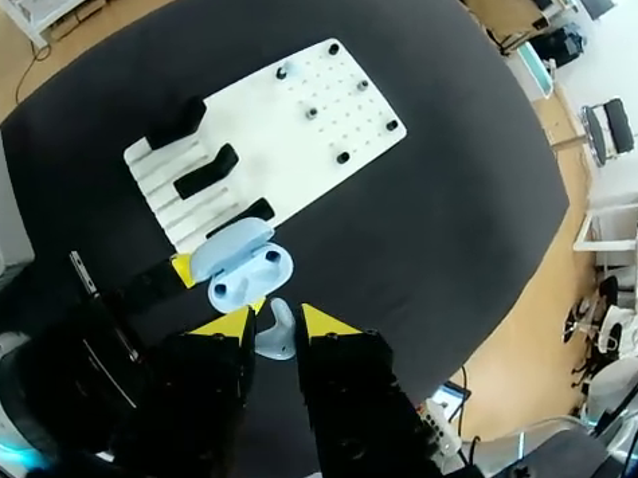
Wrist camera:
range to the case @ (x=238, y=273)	146 mm
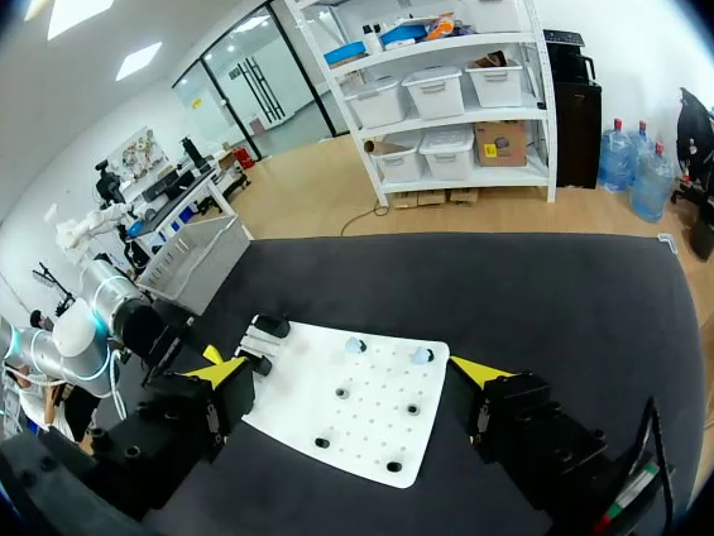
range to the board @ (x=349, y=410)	254 mm
